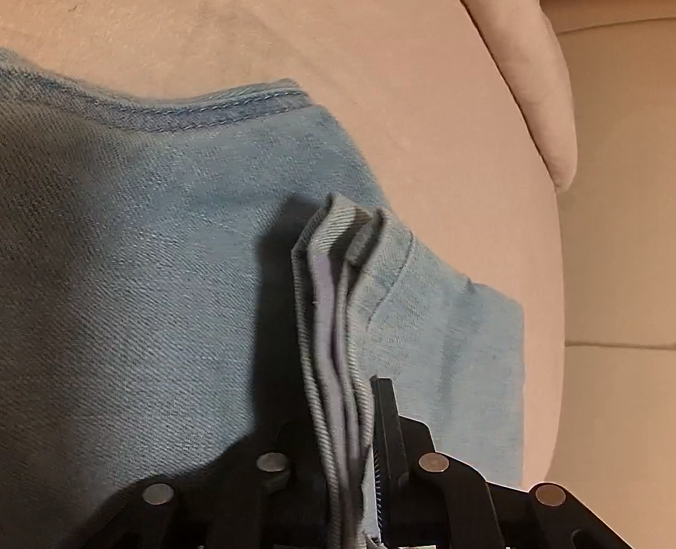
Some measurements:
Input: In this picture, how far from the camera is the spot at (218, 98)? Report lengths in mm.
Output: Approximately 100 millimeters
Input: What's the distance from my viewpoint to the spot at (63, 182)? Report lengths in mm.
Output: Approximately 67 millimeters
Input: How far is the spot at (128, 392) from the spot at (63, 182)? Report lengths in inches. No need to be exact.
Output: Approximately 2 inches
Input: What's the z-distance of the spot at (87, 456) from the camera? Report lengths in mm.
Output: Approximately 64 millimeters
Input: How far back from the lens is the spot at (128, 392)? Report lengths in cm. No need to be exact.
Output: Approximately 7 centimeters
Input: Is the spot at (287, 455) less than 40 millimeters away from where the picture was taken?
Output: No
